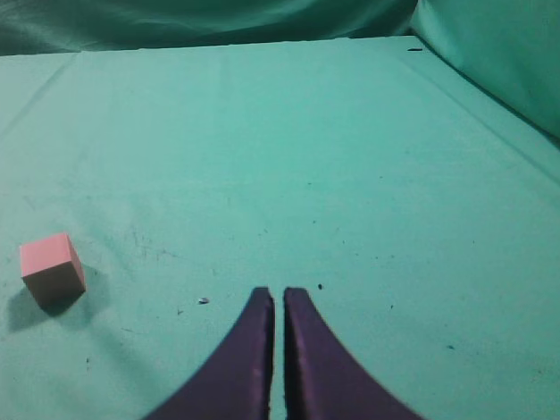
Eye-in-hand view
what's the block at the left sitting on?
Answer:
The block is sitting on a green surface.
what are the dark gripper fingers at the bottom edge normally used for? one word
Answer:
Grasping
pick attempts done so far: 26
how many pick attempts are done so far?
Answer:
26 pick attempts are done so far.
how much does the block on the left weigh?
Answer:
I can't tell the block's weight from a photo.
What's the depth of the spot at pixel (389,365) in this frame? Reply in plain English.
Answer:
The camera is 24.8 cm from the spot at pixel (389,365).
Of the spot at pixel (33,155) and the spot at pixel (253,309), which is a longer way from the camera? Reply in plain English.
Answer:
the spot at pixel (33,155)
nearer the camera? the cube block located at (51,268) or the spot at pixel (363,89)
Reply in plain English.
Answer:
The cube block located at (51,268) sits closer.
